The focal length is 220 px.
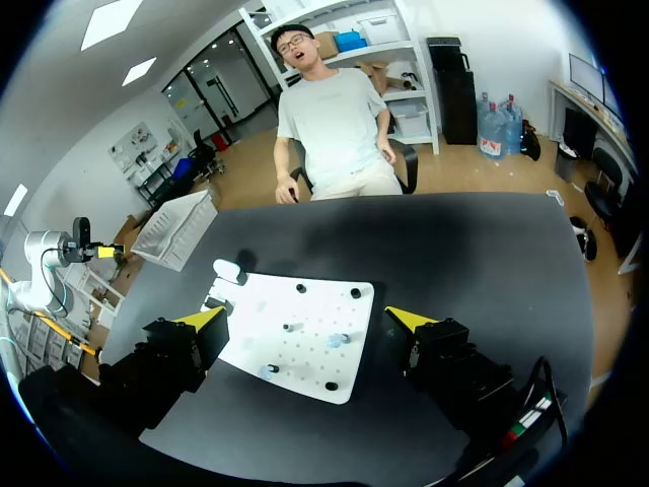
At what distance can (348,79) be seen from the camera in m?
0.67

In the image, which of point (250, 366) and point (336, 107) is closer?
point (250, 366)

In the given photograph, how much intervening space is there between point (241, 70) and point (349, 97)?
396.2cm

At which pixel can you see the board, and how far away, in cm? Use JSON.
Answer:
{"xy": [303, 354], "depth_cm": 24.0}

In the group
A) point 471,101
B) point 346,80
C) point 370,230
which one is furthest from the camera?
point 471,101

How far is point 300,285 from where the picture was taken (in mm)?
300

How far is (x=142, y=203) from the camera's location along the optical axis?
3.33 metres

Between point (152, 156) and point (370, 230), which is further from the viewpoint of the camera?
point (152, 156)

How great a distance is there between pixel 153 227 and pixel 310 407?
78.9cm

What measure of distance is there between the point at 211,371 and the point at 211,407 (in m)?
0.06

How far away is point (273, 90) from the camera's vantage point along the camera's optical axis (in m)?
3.23

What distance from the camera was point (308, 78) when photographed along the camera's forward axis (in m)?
0.69

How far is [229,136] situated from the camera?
432.7 cm

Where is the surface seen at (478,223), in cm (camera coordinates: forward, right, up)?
(26.1, 25.7, 2.0)

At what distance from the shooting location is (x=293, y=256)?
368 millimetres

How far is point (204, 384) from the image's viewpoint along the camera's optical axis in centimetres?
25.5

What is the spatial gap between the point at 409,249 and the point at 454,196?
142 mm

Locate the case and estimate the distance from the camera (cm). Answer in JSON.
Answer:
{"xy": [230, 269], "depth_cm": 34.8}

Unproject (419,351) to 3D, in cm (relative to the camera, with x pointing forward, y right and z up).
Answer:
(6.5, 4.0, -4.3)
